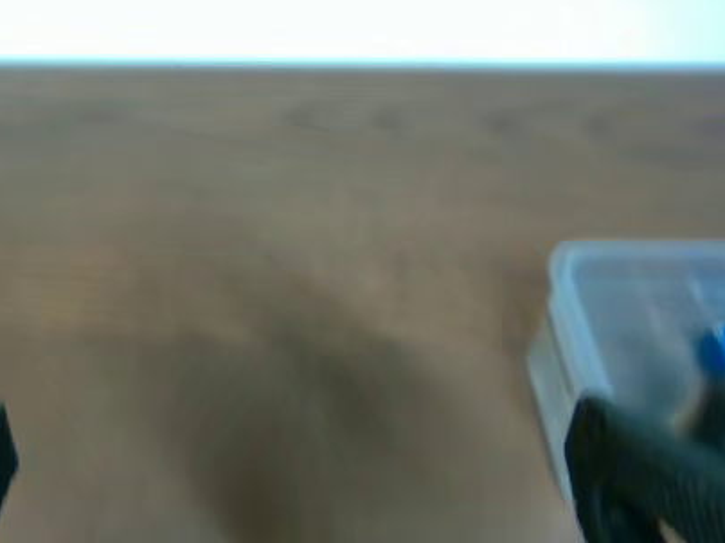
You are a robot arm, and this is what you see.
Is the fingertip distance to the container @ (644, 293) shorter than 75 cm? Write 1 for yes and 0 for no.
1
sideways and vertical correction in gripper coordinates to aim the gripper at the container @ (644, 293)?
right by 22.5 cm, down by 12.4 cm
